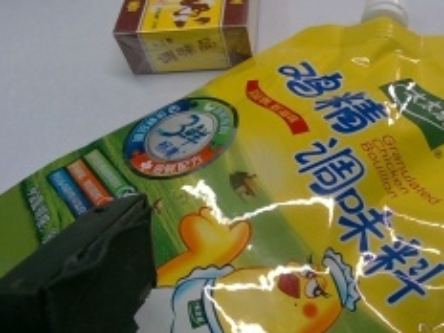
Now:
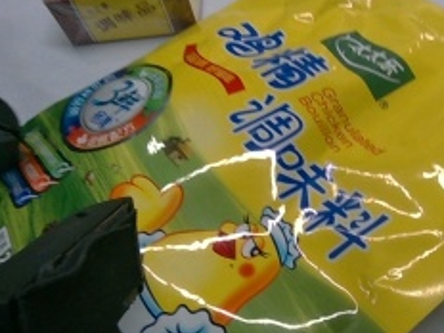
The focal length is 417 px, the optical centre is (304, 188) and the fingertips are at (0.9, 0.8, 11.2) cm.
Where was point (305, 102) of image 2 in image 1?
[366, 147]
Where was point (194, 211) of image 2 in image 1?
[261, 248]
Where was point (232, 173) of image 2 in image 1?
[298, 213]
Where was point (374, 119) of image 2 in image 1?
[429, 168]
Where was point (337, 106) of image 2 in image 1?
[396, 153]
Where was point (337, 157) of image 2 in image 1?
[395, 204]
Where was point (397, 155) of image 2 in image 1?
out of view
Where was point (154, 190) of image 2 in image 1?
[221, 223]
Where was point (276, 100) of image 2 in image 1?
[339, 144]
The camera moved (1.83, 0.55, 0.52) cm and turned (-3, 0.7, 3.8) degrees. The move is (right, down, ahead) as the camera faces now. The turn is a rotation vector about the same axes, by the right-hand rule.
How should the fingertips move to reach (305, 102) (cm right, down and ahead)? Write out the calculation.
In image 1: (366, 147)
Lens distortion: small
Without the rotation = (366, 147) rotated by (3, -0.7, -3.8) degrees = (358, 121)
Disparity in x = 358 - 305 = 53 px
Pixels from centre = 358 - 304 = 54 px
Depth = (focal length · move right - pixels from centre · move ahead) / disparity = (417 · 1.83 - 54 · 0.52) / 53 = (763.11 - 28.08) / 53 = 735.03 / 53 = 13.9 cm
Right of the camera = (x - centre x) · depth / focal length = (305 - 304) · 13.9 / 417 = 0.0 cm
Down from the camera = (y - centre y) · depth / focal length = (102 - 188) · 13.9 / 417 = -2.9 cm
From the fingertips = (right, down, depth) - fingertips = (0.0, -2.9, 13.9) - (0.9, 0.8, 11.2) = (-0.9, -3.7, 2.7) cm
Is that point where the fingertips would close? no
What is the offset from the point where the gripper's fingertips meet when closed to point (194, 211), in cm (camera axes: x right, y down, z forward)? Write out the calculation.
In image 1: (261, 248)
Lens distortion: small
Without the rotation = (261, 248) rotated by (3, -0.7, -3.8) degrees = (259, 229)
Disparity in x = 259 - 194 = 65 px
Pixels from centre = 259 - 304 = -45 px
Depth = (focal length · move right - pixels from centre · move ahead) / disparity = (417 · 1.83 - (-45) · 0.52) / 65 = (763.11 - (-23.4)) / 65 = 786.51 / 65 = 12.1 cm
Right of the camera = (x - centre x) · depth / focal length = (194 - 304) · 12.1 / 417 = -3.2 cm
Down from the camera = (y - centre y) · depth / focal length = (211 - 188) · 12.1 / 417 = 0.7 cm
From the fingertips = (right, down, depth) - fingertips = (-3.2, 0.7, 12.1) - (0.9, 0.8, 11.2) = (-4.1, -0.1, 0.9) cm
Is that point where the fingertips would close? maybe
